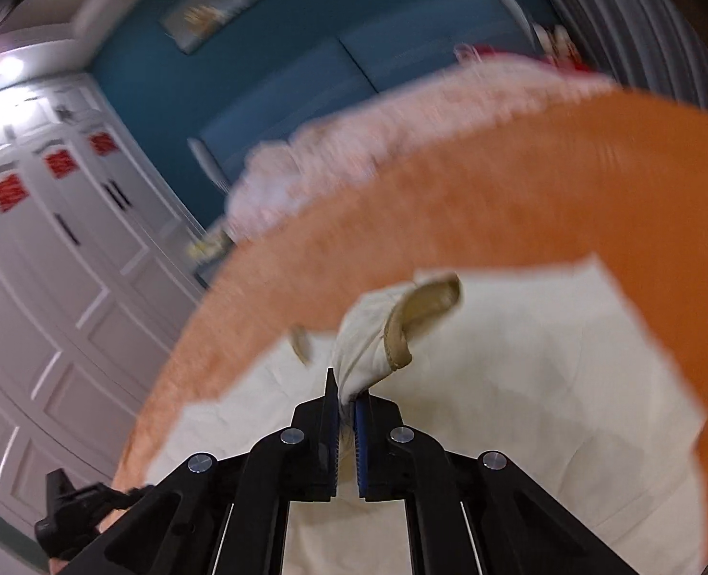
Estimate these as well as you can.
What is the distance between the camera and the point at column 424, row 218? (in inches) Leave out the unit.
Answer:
20.5
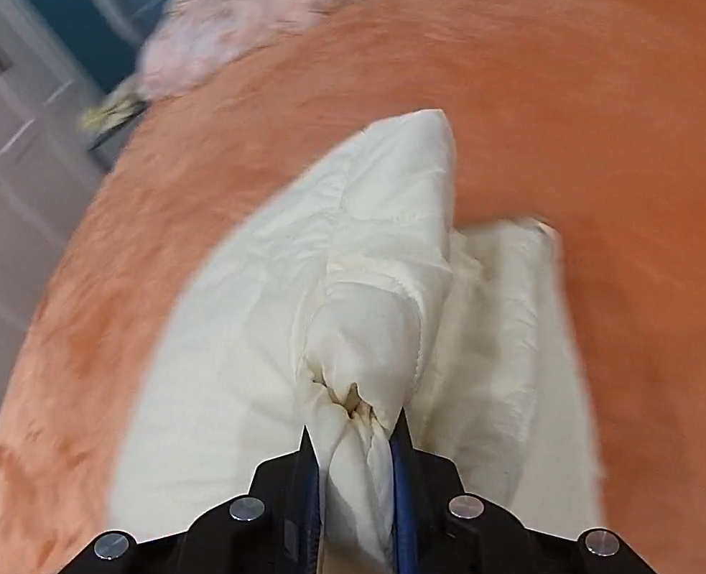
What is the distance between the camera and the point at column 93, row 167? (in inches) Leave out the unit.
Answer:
70.4
